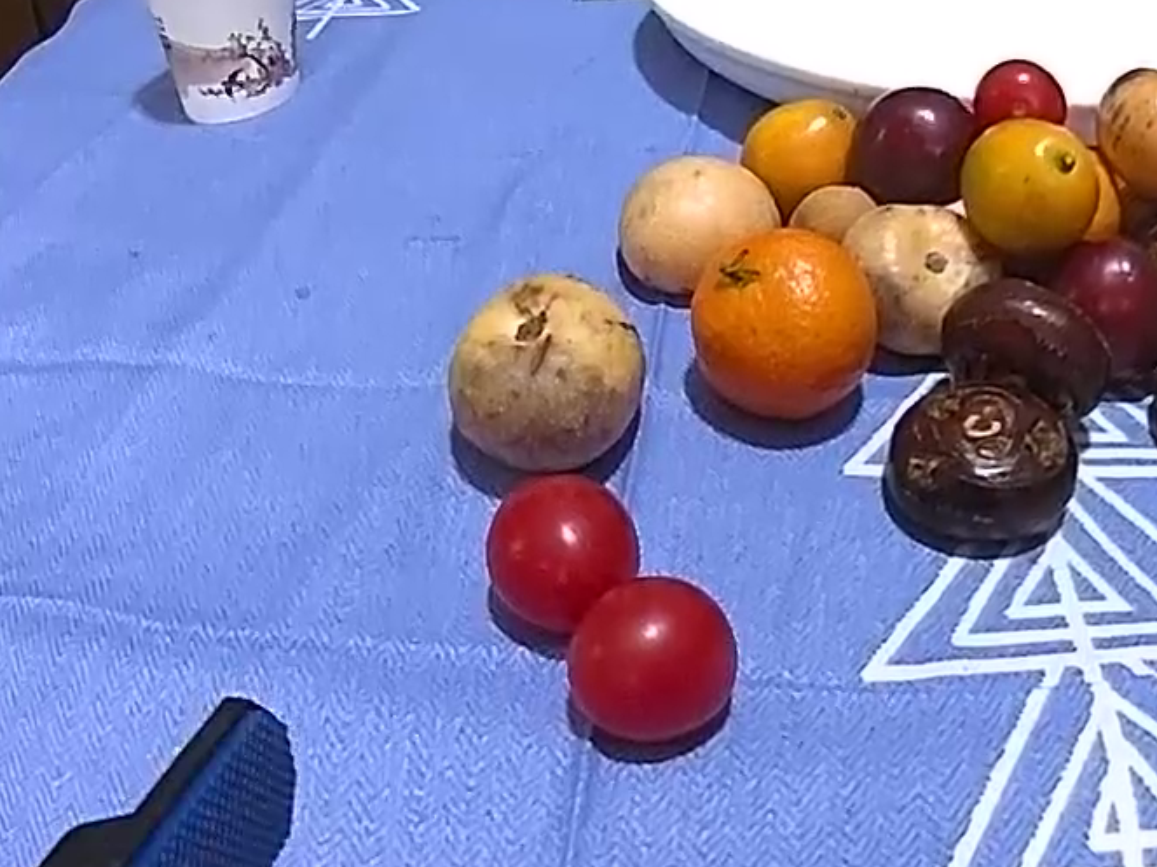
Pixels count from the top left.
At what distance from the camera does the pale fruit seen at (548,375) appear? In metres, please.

Approx. 0.234m

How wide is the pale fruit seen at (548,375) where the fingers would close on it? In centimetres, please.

Approx. 4.5cm

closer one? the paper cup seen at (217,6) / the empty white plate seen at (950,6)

The paper cup

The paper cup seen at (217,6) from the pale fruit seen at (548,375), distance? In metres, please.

Approx. 0.254m

